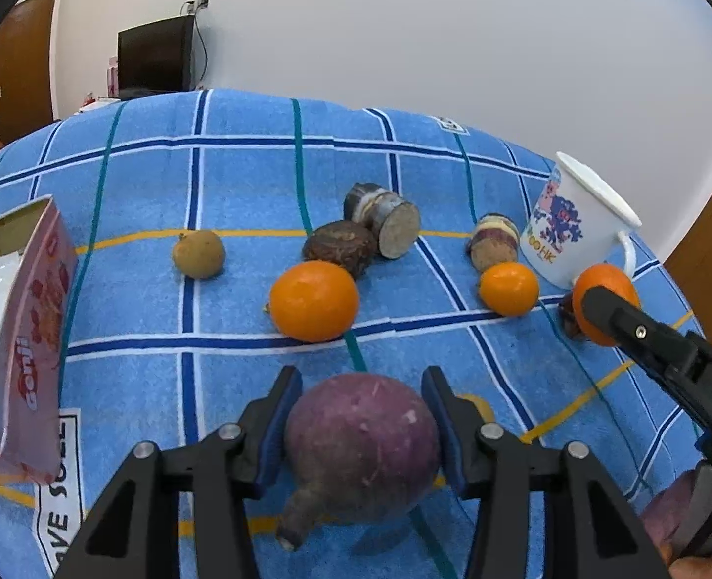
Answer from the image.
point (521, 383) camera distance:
14.7 centimeters
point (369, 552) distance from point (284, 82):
143.3 centimeters
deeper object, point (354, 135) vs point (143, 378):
Point (354, 135)
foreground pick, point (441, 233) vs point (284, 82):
Point (441, 233)
